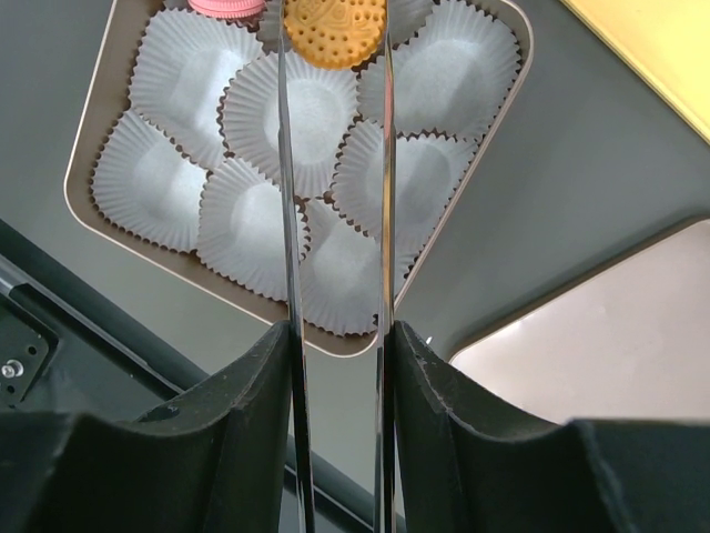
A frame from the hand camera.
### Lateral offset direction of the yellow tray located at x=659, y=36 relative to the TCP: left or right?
Right.

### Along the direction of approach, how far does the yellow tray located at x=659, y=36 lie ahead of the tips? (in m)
0.152 metres.

